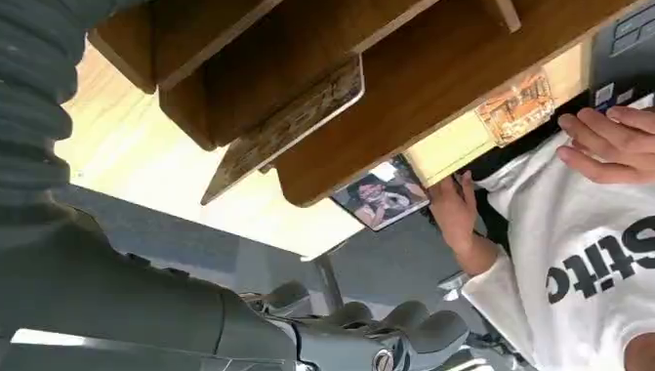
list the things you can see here a brown compartment unit, a flat patterned panel, a light table, a dark rectangle with a picture on it, an orange printed item, a person in a white top and grey robot parts.
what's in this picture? an upside-down view of a person in a white printed top at a light wooden table, with a brown shelf-like unit and a grey robot gripper close to the camera.
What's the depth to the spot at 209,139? Approximately 15.7 cm.
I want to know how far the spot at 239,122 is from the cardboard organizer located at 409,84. Approximately 6.2 cm.
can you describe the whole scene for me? the view is flipped, with a brown wooden-looking unit with compartments across the top and a pale table behind it. someone in a white top with dark lettering sits on the right with both hands visible, near a dark flat rectangle showing a picture. grey robot parts fill the left and bottom, and the floor is grey-blue.
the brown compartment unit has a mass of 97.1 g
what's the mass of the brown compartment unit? the brown compartment unit has a mass of 97.1 g.
